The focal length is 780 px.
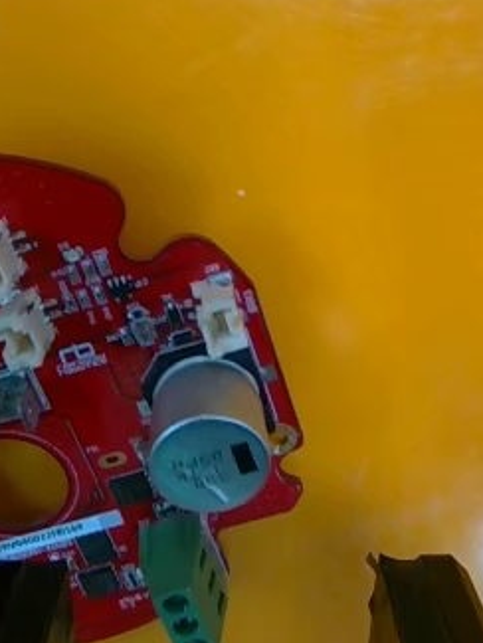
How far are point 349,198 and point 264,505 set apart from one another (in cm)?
5.1

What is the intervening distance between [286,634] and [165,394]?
0.061m

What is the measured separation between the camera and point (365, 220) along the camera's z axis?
0.385ft

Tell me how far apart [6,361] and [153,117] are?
0.131 ft

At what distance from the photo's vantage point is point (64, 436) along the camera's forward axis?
0.391ft

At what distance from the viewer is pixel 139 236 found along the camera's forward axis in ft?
0.382

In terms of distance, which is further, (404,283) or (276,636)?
(276,636)

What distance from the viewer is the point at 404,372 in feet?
0.417

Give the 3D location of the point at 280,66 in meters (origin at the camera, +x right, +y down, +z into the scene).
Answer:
(0.006, -0.037, 0.109)

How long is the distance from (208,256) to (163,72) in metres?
0.028

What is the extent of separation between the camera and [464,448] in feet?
0.435

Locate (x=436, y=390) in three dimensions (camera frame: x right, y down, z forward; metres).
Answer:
(0.031, 0.011, 0.128)

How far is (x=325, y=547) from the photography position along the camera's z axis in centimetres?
13.9

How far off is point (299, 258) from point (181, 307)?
0.070 ft

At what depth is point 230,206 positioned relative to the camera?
4.55 inches

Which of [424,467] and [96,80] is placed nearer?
[96,80]

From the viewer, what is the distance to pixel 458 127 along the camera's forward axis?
0.371ft

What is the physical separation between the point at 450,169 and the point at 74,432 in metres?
0.069

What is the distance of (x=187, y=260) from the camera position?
106 millimetres

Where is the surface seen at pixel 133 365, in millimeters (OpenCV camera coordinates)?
(-16, 6, 114)

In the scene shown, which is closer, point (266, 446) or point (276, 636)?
point (266, 446)
